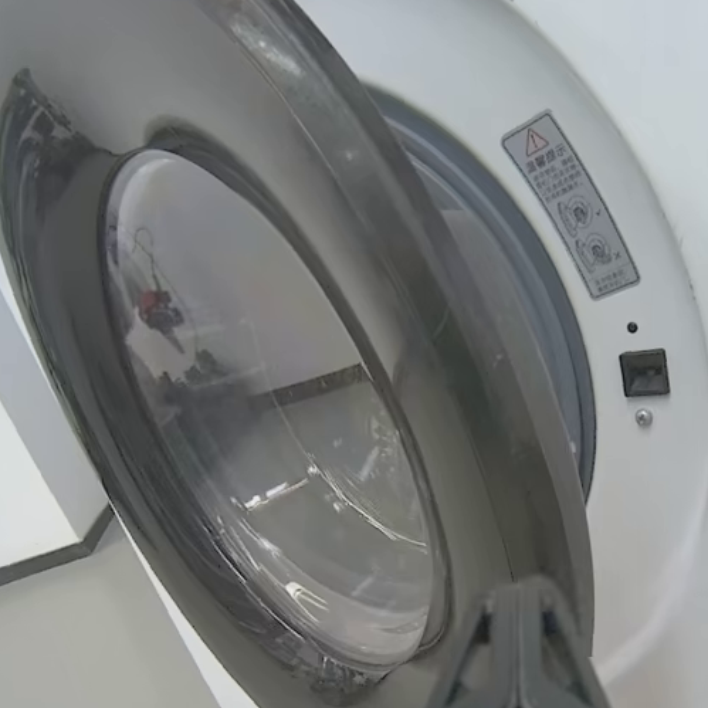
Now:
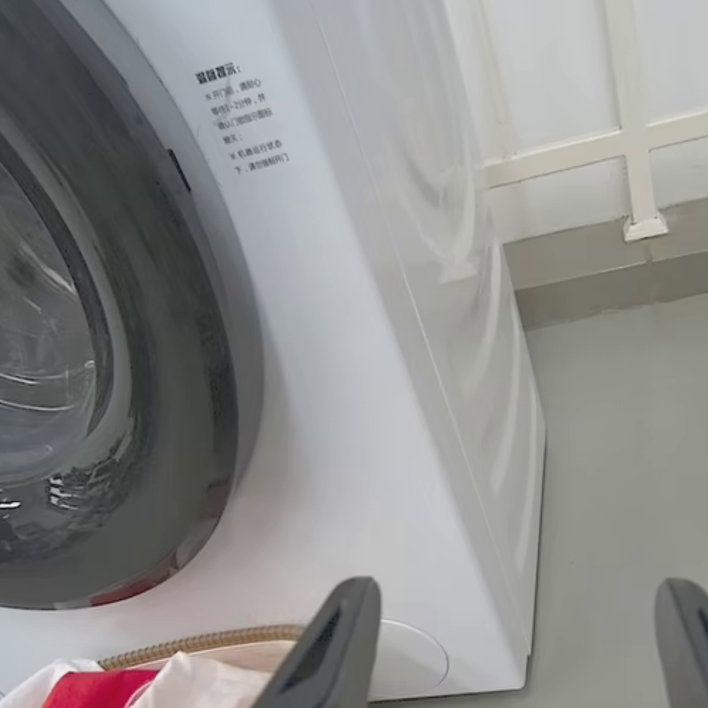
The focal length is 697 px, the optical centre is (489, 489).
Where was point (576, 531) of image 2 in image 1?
out of view
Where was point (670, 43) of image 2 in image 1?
out of view
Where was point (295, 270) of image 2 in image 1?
out of view
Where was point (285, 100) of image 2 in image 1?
out of view
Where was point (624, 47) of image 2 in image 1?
out of view
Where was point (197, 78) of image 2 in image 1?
out of view
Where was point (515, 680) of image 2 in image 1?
out of view
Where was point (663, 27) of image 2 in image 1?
out of view
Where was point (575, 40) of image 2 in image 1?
out of view
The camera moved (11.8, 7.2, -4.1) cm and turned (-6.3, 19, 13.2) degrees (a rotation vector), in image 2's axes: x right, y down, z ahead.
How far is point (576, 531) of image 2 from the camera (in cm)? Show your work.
In image 1: out of view, so can't triangulate
Depth by eye ≈ 75.1 cm
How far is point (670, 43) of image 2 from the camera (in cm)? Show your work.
In image 1: out of view, so can't triangulate
Depth by eye ≈ 105.7 cm
